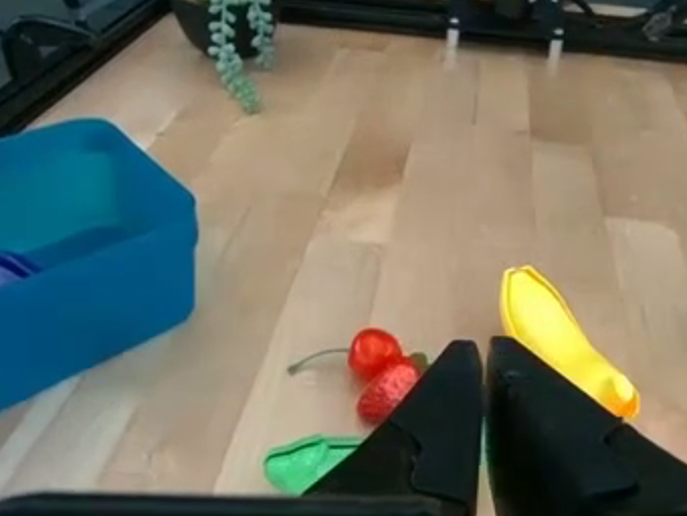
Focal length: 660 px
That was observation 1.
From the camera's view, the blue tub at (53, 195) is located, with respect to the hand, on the left.
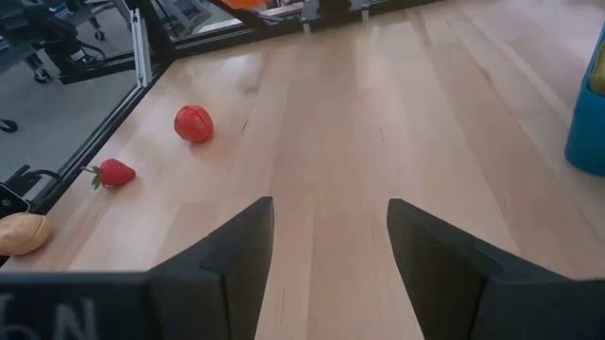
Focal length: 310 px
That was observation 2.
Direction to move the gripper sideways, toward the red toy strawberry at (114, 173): left.
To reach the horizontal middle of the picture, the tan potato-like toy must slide right.
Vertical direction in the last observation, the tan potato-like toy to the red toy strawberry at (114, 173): up.
